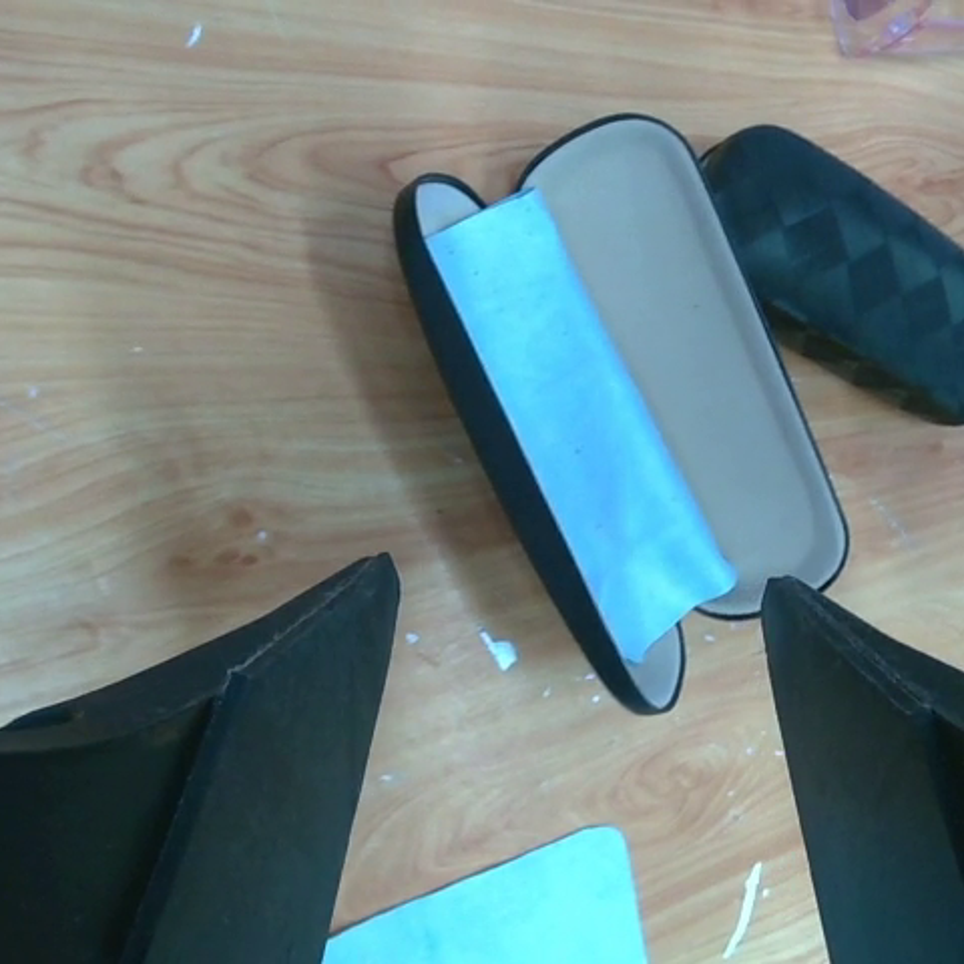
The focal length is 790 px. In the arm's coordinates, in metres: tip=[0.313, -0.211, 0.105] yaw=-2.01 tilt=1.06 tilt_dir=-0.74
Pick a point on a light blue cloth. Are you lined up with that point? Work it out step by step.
Light blue cloth: pixel (609, 476)
Going straight down, the gripper lands at: (431, 580)
Error right in the image ≈ 0.050 m
Error up in the image ≈ 0.034 m
Image right, in the arm's axes = (cos(yaw), sin(yaw)) = (cos(-2.01), sin(-2.01)) = (-0.425, -0.905)
Image up, in the arm's axes = (-sin(yaw), cos(yaw)) = (0.905, -0.425)
Move = error right * image right + error up * image up = 0.050 * (-0.425, -0.905) + 0.034 * (0.905, -0.425) = (0.010, -0.060) m
Target = tip + move = (0.313, -0.211) + (0.010, -0.060) = (0.323, -0.271) m
Length of the move = sqrt(0.010^2 + (-0.060)^2) = 0.061 m
Lined up (within 0.02 m)? 0.061 >= 0.02, so no
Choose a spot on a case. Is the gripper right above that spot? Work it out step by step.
Case: pixel (621, 181)
Going straight down, the gripper lands at: (431, 580)
Error right in the image ≈ 0.040 m
Error up in the image ≈ 0.117 m
Image right, in the arm's axes = (cos(yaw), sin(yaw)) = (cos(-2.01), sin(-2.01)) = (-0.425, -0.905)
Image up, in the arm's axes = (-sin(yaw), cos(yaw)) = (0.905, -0.425)
Move = error right * image right + error up * image up = 0.040 * (-0.425, -0.905) + 0.117 * (0.905, -0.425) = (0.089, -0.086) m
Target = tip + move = (0.313, -0.211) + (0.089, -0.086) = (0.402, -0.297) m
Length of the move = sqrt(0.089^2 + (-0.086)^2) = 0.124 m
Lined up (within 0.02 m)? 0.124 >= 0.02, so no
